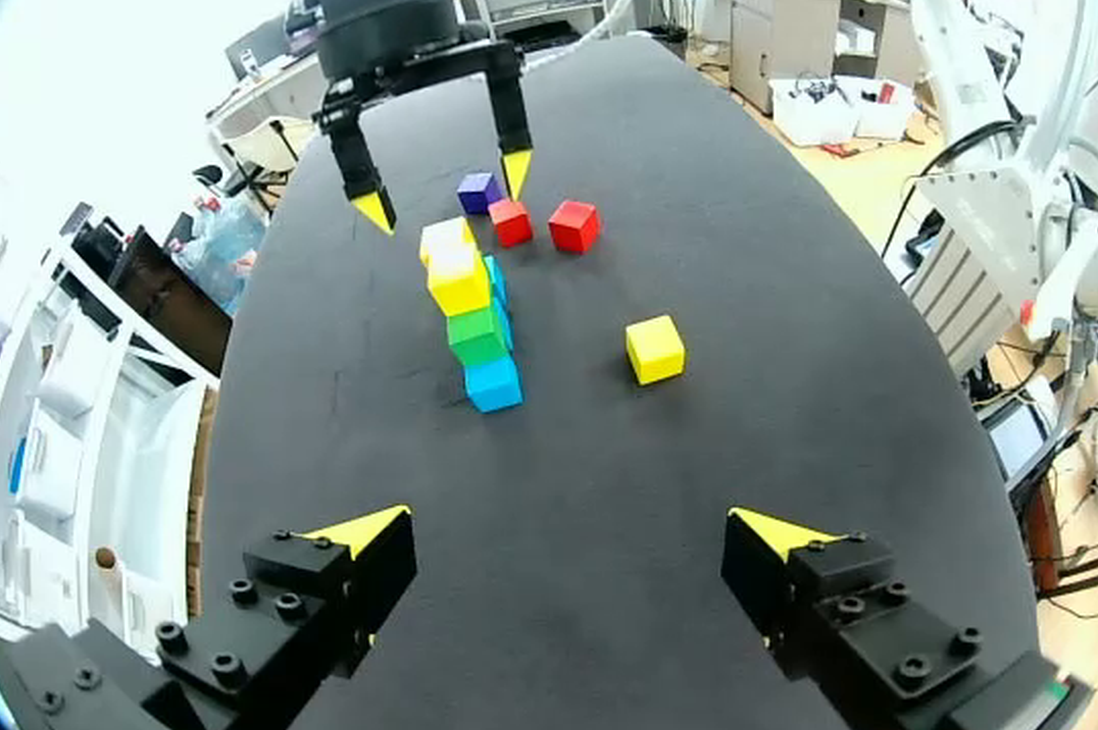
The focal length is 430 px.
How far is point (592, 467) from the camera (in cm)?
26.8
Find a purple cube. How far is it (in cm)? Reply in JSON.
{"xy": [480, 190], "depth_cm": 38.7}
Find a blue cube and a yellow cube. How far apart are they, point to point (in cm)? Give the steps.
Blue cube: at (494, 380), depth ≈ 27.6 cm
Yellow cube: at (658, 353), depth ≈ 26.9 cm
Offset across the image ≈ 10.6 cm
Depth offset = 27.6 − 26.9 = 0.7 cm
Straight-line distance = √(offset across the image² + depth offset²) = √(10.6² + 0.7²) = 10.6 cm
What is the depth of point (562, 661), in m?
0.208
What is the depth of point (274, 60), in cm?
177.9
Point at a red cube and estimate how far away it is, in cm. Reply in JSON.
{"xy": [576, 221], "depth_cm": 34.2}
